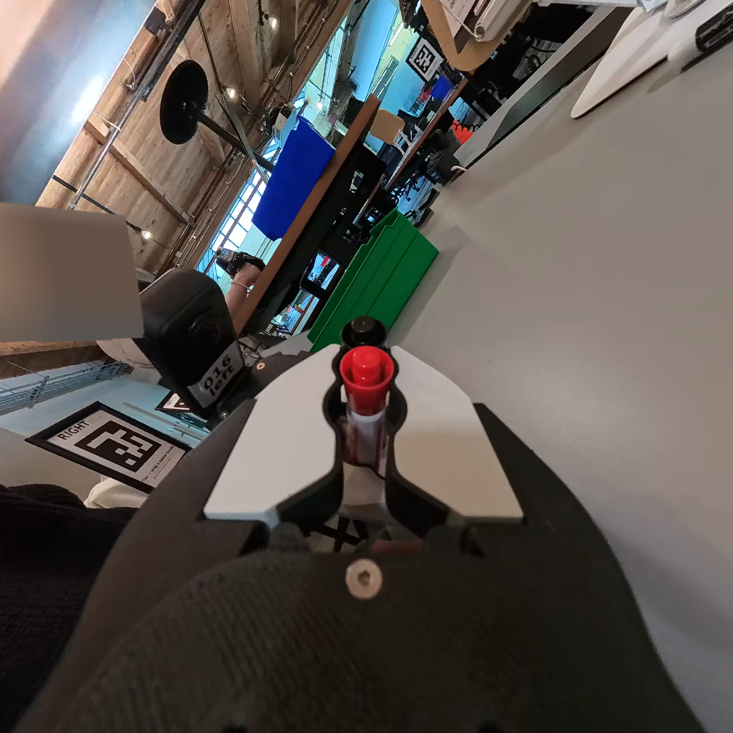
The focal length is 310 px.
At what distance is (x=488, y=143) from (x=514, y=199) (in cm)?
33.2

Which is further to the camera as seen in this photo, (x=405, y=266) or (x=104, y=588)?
(x=405, y=266)

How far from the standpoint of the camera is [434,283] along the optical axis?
0.474 m

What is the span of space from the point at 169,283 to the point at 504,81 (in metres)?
2.372

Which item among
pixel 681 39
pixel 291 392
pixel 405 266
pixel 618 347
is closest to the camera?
pixel 291 392

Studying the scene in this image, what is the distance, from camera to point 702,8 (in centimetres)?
25.0

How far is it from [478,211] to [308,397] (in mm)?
483

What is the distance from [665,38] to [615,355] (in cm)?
32.8

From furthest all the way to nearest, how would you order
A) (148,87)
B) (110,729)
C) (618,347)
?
(148,87), (618,347), (110,729)

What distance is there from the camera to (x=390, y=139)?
2.536 meters

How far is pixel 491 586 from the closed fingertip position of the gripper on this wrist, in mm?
107

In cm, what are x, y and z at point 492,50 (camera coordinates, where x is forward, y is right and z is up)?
(32.6, 13.3, 33.4)

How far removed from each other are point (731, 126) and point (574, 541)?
273 mm

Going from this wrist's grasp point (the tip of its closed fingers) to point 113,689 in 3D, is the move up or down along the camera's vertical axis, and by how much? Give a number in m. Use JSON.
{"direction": "down", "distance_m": 0.048}

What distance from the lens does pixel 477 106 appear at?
1.809m

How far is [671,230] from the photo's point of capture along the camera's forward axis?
0.587 ft

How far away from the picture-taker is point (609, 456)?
14.7 cm

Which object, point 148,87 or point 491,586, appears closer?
point 491,586

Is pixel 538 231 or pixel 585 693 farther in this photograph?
pixel 538 231

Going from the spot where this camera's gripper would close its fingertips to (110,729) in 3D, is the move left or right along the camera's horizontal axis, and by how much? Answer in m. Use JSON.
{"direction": "left", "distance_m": 0.030}

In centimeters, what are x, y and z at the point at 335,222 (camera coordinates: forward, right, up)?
(95.6, -9.8, 44.7)

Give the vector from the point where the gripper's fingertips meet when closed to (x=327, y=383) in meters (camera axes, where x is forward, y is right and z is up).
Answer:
(-0.043, -0.013, -0.013)

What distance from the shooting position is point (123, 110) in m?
3.111

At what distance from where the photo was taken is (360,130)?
0.818 m

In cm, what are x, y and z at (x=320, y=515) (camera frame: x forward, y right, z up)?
(7.3, -1.1, -3.5)

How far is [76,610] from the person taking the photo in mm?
191

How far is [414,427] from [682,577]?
4.51 inches
